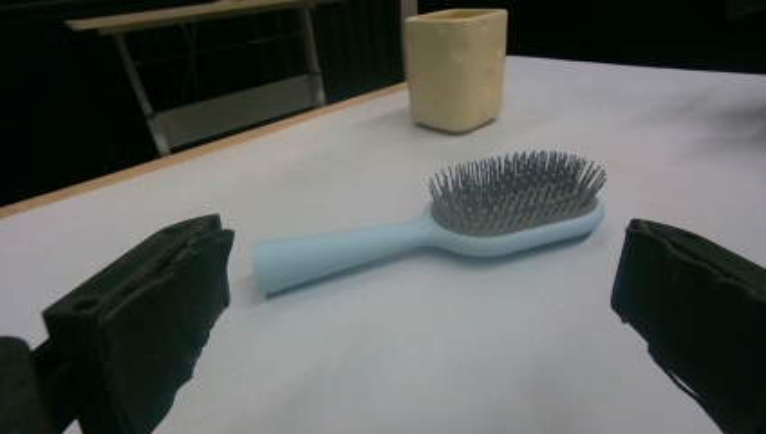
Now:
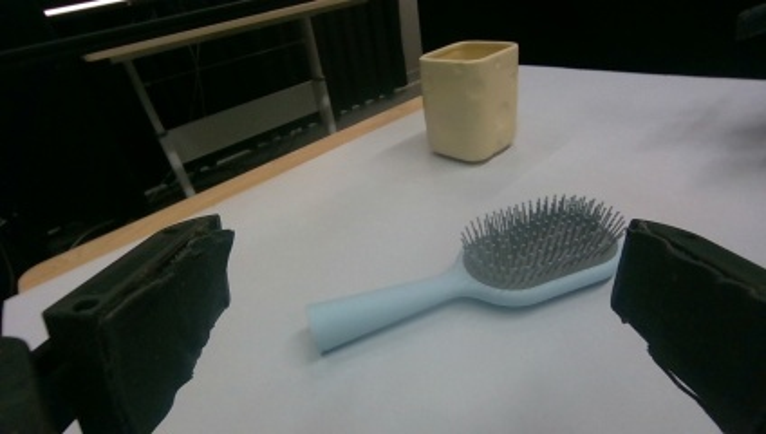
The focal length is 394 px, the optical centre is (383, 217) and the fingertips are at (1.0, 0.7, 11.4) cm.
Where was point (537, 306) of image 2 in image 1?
[508, 257]
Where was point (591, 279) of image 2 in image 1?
[569, 233]
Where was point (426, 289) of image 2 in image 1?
[387, 234]
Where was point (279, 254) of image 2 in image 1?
[242, 205]
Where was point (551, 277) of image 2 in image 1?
[524, 226]
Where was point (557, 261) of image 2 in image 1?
[531, 209]
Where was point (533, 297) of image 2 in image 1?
[504, 247]
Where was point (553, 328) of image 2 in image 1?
[524, 280]
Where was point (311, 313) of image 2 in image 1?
[256, 251]
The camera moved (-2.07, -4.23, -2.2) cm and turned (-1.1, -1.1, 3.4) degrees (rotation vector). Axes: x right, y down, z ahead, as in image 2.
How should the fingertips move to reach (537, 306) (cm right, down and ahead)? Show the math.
Same point in image 1: (508, 257)
Lens distortion: small
Corrected for the turn = (508, 257) rotated by (1.1, 1.1, -3.4) degrees = (518, 242)
Disparity in y = 242 - 306 = -64 px
Pixels from centre = 242 - 217 = 25 px
Depth = (focal length × move down - pixels from centre × move ahead) / disparity = (394 × (-4.23) - 25 × (-2.2)) / (-64) = (-1666.62 - (-55)) / (-64) = -1611.62 / (-64) = 25.2 cm
Right of the camera = (x - centre x) × depth / focal length = (537 - 383) × 25.2 / 394 = 9.8 cm
Down from the camera = (y - centre y) × depth / focal length = (306 - 217) × 25.2 / 394 = 5.7 cm
Offset = (right, down, depth) - fingertips = (9.8, 5.7, 25.2) - (1.0, 0.7, 11.4) = (8.8, 5.0, 13.8) cm
Between the fingers? no
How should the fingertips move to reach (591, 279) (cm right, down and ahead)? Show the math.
Same point in image 1: (569, 233)
Lens distortion: small
Corrected for the turn = (569, 233) rotated by (1.1, 1.1, -3.4) degrees = (579, 214)
Disparity in y = 214 - 279 = -65 px
Pixels from centre = 214 - 217 = -3 px
Depth = (focal length × move down - pixels from centre × move ahead) / disparity = (394 × (-4.23) - (-3) × (-2.2)) / (-65) = (-1666.62 - 6.6) / (-65) = -1673.22 / (-65) = 25.7 cm
Right of the camera ≈ 13.7 cm
Down from the camera ≈ 4.1 cm
Offset = (right, down, depth) - fingertips = (13.7, 4.1, 25.7) - (1.0, 0.7, 11.4) = (12.7, 3.4, 14.3) cm
Between the fingers? no
